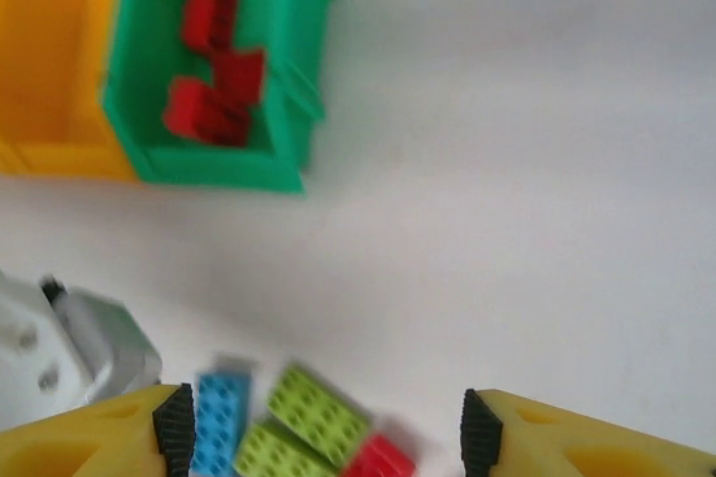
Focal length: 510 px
Would the centre of the photo get closer to the blue lego seen at (224, 390) if the blue lego seen at (224, 390) were nudged slightly leftward?
no

Does moving the blue lego seen at (224, 390) leftward, as the camera sees it, eat into the gap between it and the red lego seen at (380, 472)?
no

